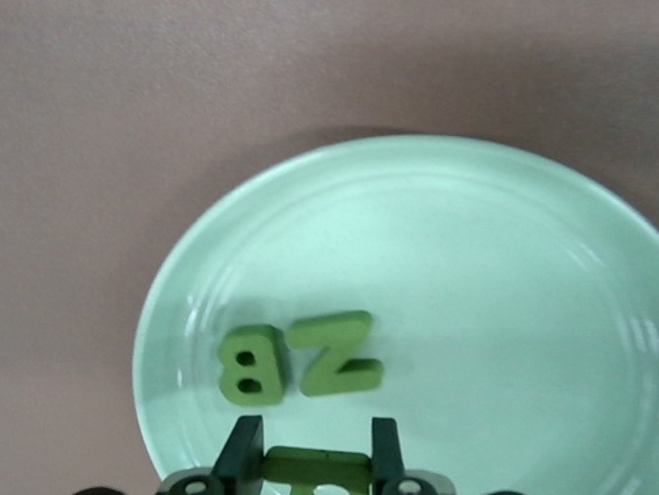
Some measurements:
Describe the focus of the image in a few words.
Slightly soft and blurry

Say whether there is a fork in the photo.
No, there is no fork in view.

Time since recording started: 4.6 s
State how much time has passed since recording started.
4.6 s have passed since recording started.

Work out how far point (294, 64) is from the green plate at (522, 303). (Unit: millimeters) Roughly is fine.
Around 112 mm.

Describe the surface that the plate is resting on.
The plate is resting on a plain brownish surface.

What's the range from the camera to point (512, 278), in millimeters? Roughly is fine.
Around 179 mm.

